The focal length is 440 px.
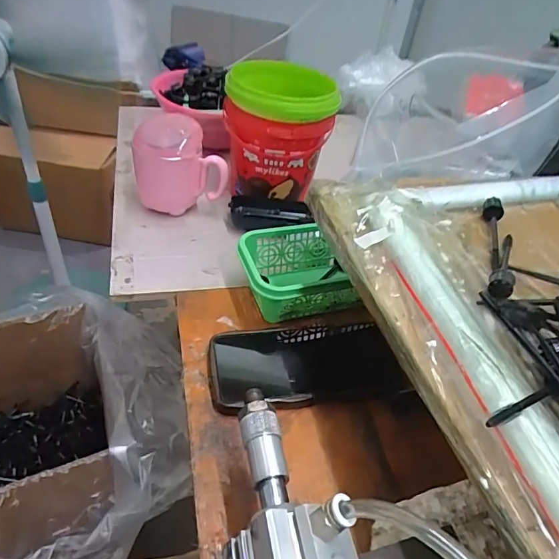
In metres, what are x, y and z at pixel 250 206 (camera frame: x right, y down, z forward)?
(-0.036, -0.092, 0.560)

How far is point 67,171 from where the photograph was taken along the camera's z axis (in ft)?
4.678

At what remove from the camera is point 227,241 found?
526mm

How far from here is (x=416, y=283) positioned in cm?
27.7

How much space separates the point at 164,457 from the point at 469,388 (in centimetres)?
48.3

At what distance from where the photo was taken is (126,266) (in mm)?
476

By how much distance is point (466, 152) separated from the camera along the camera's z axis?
43.5cm

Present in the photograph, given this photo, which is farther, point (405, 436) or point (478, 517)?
point (405, 436)

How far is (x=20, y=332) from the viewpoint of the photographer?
736 mm

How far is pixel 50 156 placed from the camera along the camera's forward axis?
58.51 inches

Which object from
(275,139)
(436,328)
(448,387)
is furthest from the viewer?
(275,139)

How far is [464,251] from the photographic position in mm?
321

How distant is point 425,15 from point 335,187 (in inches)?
54.93

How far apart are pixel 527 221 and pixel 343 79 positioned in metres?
0.573

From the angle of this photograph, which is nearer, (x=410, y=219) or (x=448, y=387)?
(x=448, y=387)

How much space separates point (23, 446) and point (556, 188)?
87.9 centimetres

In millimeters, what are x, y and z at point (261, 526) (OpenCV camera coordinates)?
(-9, 118, 211)

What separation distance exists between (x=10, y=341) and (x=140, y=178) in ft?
1.319

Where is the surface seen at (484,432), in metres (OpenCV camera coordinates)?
(0.095, 0.071, 0.206)

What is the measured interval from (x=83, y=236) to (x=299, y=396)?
55.81 inches

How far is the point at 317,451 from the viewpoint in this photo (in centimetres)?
35.0

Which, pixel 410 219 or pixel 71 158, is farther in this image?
pixel 71 158

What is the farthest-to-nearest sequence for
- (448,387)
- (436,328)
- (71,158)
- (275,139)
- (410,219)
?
(71,158) → (275,139) → (410,219) → (436,328) → (448,387)
